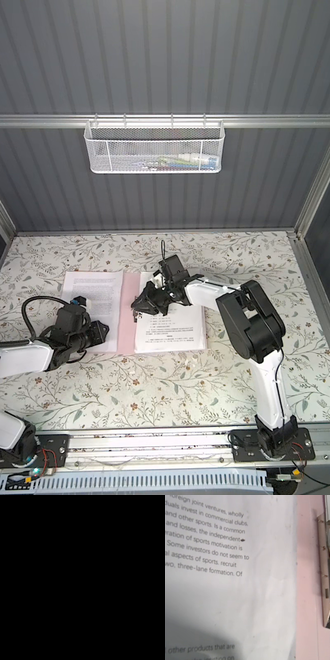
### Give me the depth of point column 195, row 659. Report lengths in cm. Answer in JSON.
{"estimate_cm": 9.0}

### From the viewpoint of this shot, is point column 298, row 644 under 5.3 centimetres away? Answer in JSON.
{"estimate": false}

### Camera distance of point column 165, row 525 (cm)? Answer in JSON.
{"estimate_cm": 9.4}

